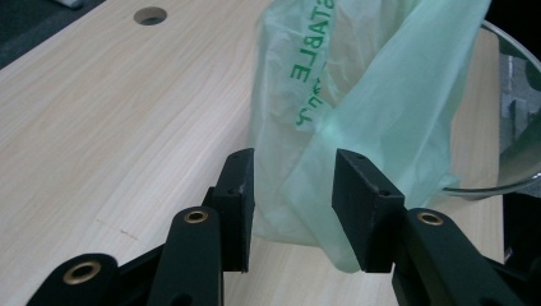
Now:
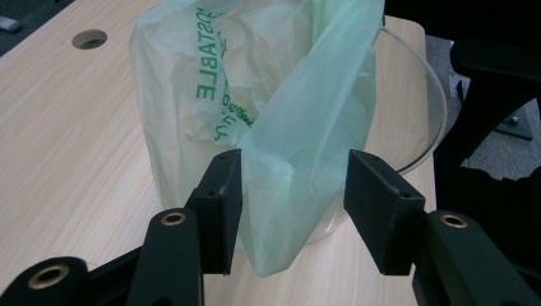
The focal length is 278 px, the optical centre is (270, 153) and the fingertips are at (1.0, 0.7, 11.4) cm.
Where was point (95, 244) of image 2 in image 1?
[137, 217]
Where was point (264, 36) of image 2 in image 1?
[348, 13]
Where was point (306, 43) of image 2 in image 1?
[392, 25]
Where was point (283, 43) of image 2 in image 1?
[369, 23]
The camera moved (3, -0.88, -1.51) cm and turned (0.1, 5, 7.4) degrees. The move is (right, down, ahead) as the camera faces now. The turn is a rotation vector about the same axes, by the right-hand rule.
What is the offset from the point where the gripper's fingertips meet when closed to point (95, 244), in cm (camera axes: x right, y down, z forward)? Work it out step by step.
Match in image 1: (137, 217)
Lens distortion: small, but the point shifts too little to triangulate reliably
Depth by eye ≈ 26.2 cm
Right of the camera ≈ -16.7 cm
Down from the camera ≈ 8.7 cm
From the fingertips = (right, down, depth) − fingertips = (-16.7, 8.7, 26.2) − (1.0, 0.7, 11.4) = (-17.7, 8.0, 14.8) cm
Between the fingers? no
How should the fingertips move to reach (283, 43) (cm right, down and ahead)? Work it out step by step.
Match in image 1: (369, 23)
Lens distortion: small
With the camera's turn undone = (369, 23) rotated by (-0.1, -5, -7.4) degrees = (326, 17)
Parallax in x = 326 − 283 = 43 px
Pixels from centre = 326 − 270 = 56 px
Depth = (focal length × move right − pixels from centre × move ahead) / parallax = (278 × 3 − 56 × (-1.51)) / 43 = (834 − (-84.56)) / 43 = 918.56 / 43 = 21.4 cm
Right of the camera = (x − centre x) × depth / focal length = (283 − 270) × 21.4 / 278 = 1.0 cm
Down from the camera = (y − centre y) × depth / focal length = (43 − 153) × 21.4 / 278 = -8.5 cm
From the fingertips = (right, down, depth) − fingertips = (1.0, -8.5, 21.4) − (1.0, 0.7, 11.4) = (0.0, -9.2, 10.0) cm
Between the fingers? no
